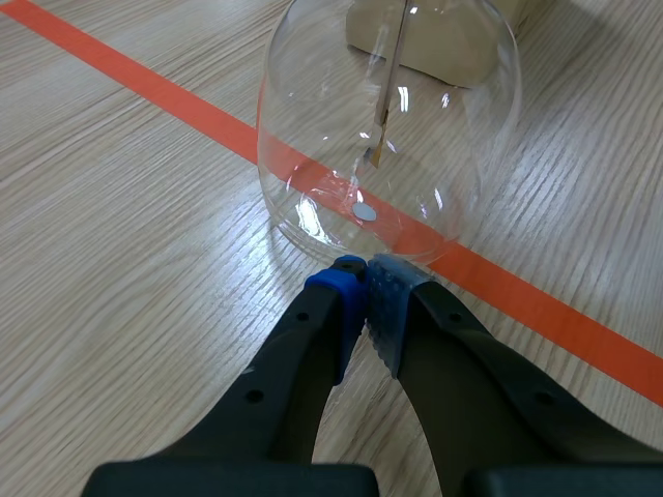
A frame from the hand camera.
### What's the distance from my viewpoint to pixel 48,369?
14.5 cm

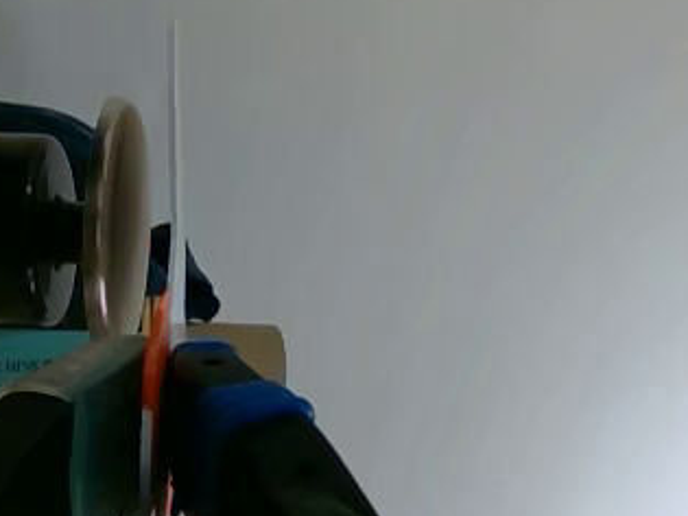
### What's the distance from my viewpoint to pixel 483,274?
112.9 cm

